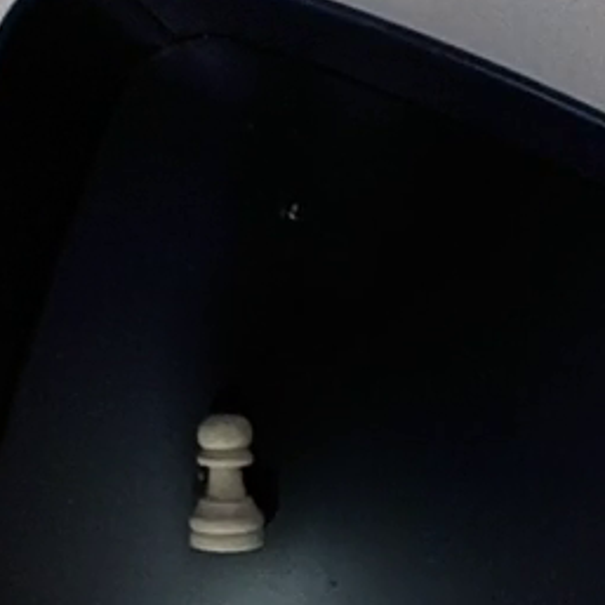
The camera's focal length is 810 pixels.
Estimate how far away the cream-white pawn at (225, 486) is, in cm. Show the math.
Real span ≈ 2.8 cm
Edge pixels: (225, 415), (225, 552)
Span in the image = 552 − 415 = 137 px
Depth = focal length × real span ÷ span in the image = 810 × 2.8 ÷ 137 = 16.6 cm
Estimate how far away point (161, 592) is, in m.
0.175
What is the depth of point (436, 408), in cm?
16.9
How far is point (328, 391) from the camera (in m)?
0.168
